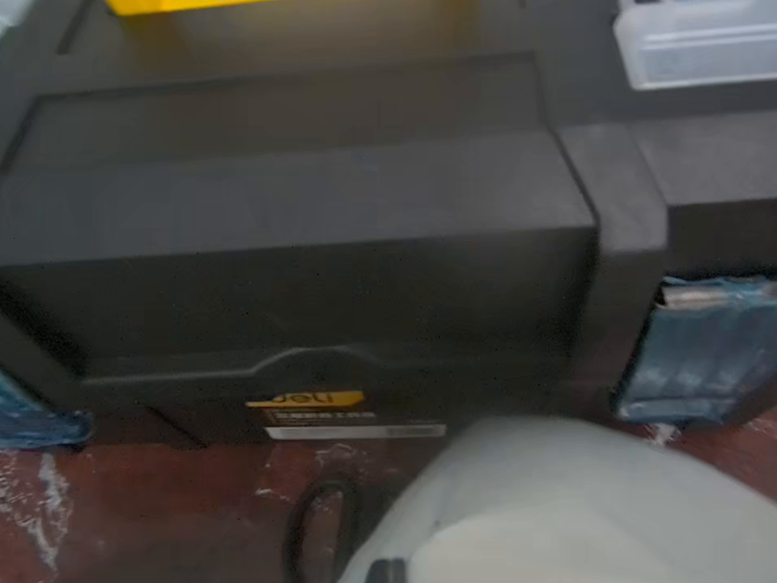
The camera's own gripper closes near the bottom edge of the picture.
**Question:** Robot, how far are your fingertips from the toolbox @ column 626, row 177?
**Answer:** about 9.9 centimeters

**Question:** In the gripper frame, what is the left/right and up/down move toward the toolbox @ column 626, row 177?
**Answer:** 5.5 centimeters right, then 4.7 centimeters up

